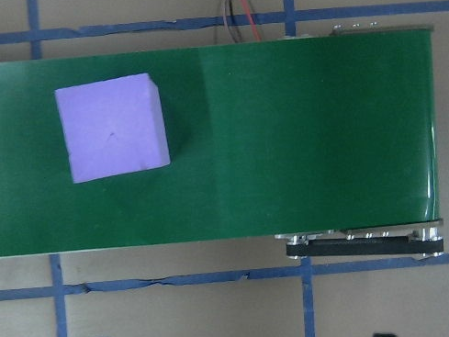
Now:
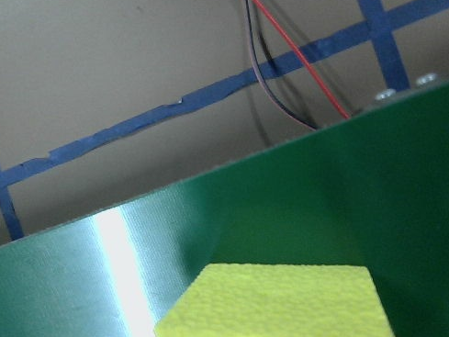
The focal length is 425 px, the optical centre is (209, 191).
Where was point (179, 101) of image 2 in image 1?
[174, 21]
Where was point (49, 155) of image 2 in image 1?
[78, 29]
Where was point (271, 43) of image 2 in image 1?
[235, 7]
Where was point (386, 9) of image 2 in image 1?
[295, 9]
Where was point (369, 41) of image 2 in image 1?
[283, 23]
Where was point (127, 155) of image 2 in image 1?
[132, 43]
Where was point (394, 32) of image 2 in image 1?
[296, 22]
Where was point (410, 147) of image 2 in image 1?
[291, 60]
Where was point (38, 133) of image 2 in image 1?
[75, 12]
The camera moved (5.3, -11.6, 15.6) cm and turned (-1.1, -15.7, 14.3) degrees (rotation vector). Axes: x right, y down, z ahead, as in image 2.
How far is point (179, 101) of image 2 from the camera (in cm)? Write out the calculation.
Same point in image 1: (174, 21)
Lens distortion: small
Without the rotation = (174, 21) rotated by (1.1, 15.7, -14.3) degrees = (248, 11)
Parallax in y = 11 − 101 = -90 px
Pixels from centre = 11 − 191 = -180 px
Depth = (focal length × move down − pixels from centre × move ahead) ÷ parallax = (425 × (-11.6) − (-180) × 15.6) ÷ (-90) = (-4930 − (-2808)) ÷ (-90) = -2122 ÷ (-90) = 23.6 cm
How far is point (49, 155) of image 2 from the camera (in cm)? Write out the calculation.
Same point in image 1: (78, 29)
Lens distortion: small
Without the rotation = (78, 29) rotated by (1.1, 15.7, -14.3) degrees = (162, 51)
Parallax in x = 162 − 49 = 113 px
Pixels from centre = 162 − 209 = -47 px
Depth = (focal length × move right − pixels from centre × move ahead) ÷ parallax = (425 × 5.3 − (-47) × 15.6) ÷ 113 = (2252.5 − (-733.2)) ÷ 113 = 2985.7 ÷ 113 = 26.4 cm
